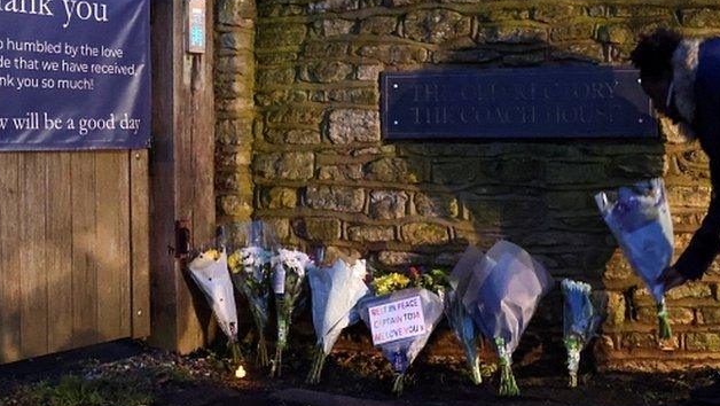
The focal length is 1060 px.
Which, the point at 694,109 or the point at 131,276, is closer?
the point at 694,109

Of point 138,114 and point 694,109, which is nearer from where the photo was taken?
point 694,109

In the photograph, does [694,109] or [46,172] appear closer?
[694,109]

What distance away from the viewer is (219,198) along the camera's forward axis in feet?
19.9

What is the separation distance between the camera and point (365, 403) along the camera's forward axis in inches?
193

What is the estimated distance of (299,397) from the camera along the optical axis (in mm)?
5052

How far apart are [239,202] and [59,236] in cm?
105

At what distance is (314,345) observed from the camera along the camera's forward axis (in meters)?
5.81

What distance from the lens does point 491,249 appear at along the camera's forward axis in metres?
5.32

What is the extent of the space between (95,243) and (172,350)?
0.72 meters

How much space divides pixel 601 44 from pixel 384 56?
117 cm

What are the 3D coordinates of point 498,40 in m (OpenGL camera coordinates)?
(0.72, 0.85, -5.50)

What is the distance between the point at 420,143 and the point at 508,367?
132cm

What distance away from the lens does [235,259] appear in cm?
566

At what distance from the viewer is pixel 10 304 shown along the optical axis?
5226mm

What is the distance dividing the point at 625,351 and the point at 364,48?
6.97 ft

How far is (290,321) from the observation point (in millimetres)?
5662

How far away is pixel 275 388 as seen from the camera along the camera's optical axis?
5339mm

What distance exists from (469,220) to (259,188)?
1275 mm

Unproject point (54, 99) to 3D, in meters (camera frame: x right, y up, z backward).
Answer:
(-1.49, 0.51, -5.29)

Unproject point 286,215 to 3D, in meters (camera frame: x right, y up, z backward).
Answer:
(-0.42, -0.07, -6.06)
